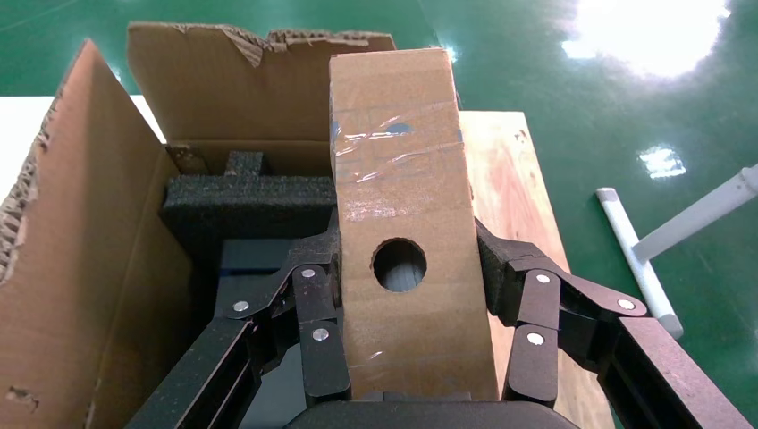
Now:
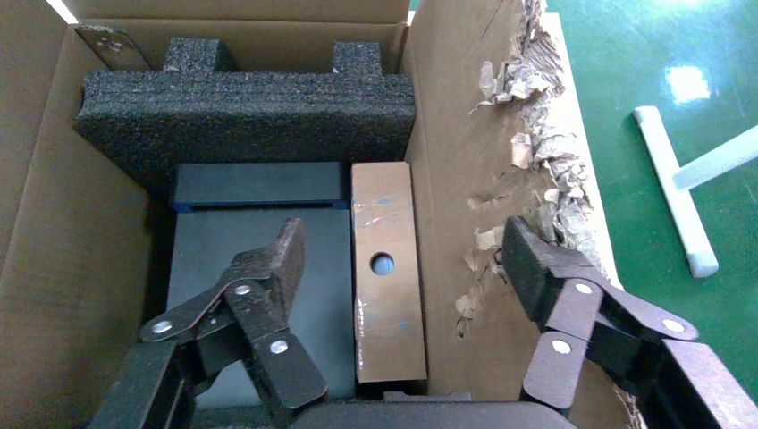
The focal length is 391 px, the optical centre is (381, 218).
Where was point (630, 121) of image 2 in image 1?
[594, 201]
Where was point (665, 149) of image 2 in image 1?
[625, 225]
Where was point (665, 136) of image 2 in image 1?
[624, 214]
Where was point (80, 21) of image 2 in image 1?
[169, 141]
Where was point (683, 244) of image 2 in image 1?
[650, 310]
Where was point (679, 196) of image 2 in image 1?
[641, 266]
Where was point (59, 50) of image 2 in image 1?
[156, 161]
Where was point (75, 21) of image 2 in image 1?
[166, 141]
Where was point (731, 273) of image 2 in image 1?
[696, 337]
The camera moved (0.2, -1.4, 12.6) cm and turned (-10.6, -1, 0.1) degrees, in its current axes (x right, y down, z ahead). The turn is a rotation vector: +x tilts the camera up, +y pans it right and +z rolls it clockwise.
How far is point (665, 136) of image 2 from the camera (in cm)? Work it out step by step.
Match in image 1: (624, 214)
Lens distortion: small
With the camera's turn undone = (624, 214) rotated by (10.6, 1, -0.1) degrees = (638, 140)
Disparity in x = 638 - 665 = -27 px
Pixels from centre = 638 - 381 = 257 px
Depth = (focal length * move right - pixels from centre * move ahead) / disparity = (391 * 0.2 - 257 * 12.6) / (-27) = (78.2 - 3238.2) / (-27) = -3160 / (-27) = 117.0 cm
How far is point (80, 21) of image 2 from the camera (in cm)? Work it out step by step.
Match in image 1: (169, 141)
Lens distortion: small
With the camera's turn undone = (169, 141) rotated by (10.6, 1, -0.1) degrees = (166, 64)
Disparity in x = 166 - 80 = 86 px
Pixels from centre = 166 - 381 = -215 px
Depth = (focal length * move right - pixels from centre * move ahead) / disparity = (391 * 0.2 - (-215) * 12.6) / 86 = (78.2 - (-2709)) / 86 = 2787.2 / 86 = 32.4 cm
